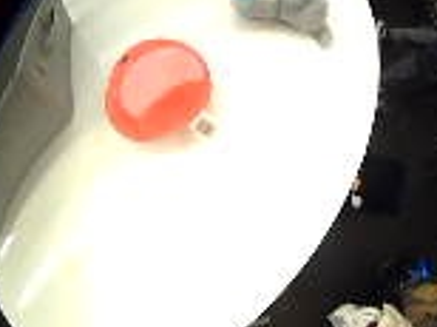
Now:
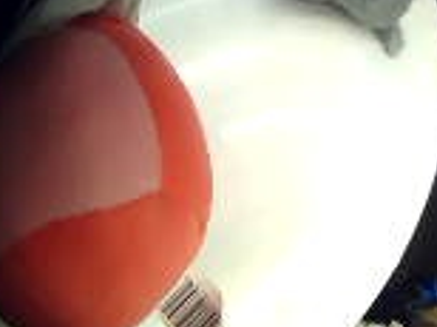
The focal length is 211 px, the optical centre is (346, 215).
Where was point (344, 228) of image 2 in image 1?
[295, 165]
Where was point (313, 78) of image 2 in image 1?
[268, 69]
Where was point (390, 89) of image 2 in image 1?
[324, 71]
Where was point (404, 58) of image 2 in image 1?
[335, 48]
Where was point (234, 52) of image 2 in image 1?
[216, 57]
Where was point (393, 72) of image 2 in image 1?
[328, 60]
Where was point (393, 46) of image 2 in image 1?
[325, 41]
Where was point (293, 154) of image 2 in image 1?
[256, 116]
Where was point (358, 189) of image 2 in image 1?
[304, 137]
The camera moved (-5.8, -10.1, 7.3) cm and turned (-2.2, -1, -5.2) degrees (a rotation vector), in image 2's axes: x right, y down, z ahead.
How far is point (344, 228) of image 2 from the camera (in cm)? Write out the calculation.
Same point in image 1: (295, 165)
Lens distortion: small
Without the rotation = (295, 165) rotated by (2.2, 1, 5.2) degrees = (304, 152)
Parallax in y = 152 − 228 = -76 px
Pixels from centre = 152 − 215 = -63 px
Depth = (focal length × move down − pixels from centre × move ahead) / parallax = (211 × (-10.1) − (-63) × 7.3) / (-76) = (-2131.1 − (-459.9)) / (-76) = -1671.2 / (-76) = 22.0 cm
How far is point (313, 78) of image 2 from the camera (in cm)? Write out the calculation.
Same point in image 1: (268, 69)
Lens distortion: too large to triangulate
Depth by eye ≈ 17.6 cm
